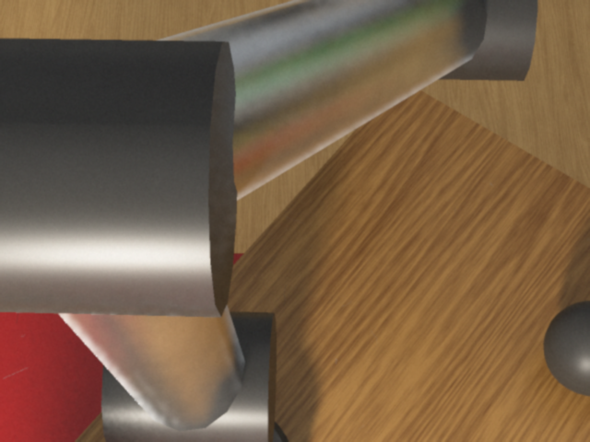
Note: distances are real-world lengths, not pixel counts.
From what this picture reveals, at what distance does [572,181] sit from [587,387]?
166mm

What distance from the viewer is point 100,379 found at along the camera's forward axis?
0.646m

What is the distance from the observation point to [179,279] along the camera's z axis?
221 mm

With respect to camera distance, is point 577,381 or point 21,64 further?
point 577,381

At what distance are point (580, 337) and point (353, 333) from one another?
14.1 cm

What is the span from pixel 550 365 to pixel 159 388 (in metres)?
0.325

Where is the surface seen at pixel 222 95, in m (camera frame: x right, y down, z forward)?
(-0.016, -0.028, 0.234)

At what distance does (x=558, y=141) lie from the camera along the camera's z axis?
1.543m

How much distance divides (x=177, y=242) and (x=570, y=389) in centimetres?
44.9

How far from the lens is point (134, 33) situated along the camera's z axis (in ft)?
5.458

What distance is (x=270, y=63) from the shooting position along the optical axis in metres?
0.287

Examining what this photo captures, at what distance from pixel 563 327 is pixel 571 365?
22mm

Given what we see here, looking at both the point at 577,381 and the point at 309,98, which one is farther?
the point at 577,381

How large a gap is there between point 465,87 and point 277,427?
1.089 meters

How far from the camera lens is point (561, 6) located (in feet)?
5.489

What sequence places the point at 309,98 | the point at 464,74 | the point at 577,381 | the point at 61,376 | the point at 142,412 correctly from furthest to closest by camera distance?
the point at 61,376 → the point at 577,381 → the point at 464,74 → the point at 142,412 → the point at 309,98

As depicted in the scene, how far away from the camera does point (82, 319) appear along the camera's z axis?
0.900 feet

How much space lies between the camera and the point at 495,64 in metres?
0.469

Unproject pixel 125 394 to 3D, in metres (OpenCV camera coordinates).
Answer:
(-0.071, 0.073, 0.435)

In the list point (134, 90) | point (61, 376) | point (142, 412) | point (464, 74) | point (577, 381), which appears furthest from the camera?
point (61, 376)

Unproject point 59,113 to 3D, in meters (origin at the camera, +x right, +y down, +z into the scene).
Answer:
(-0.049, -0.022, 0.215)

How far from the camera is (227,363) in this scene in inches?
15.06
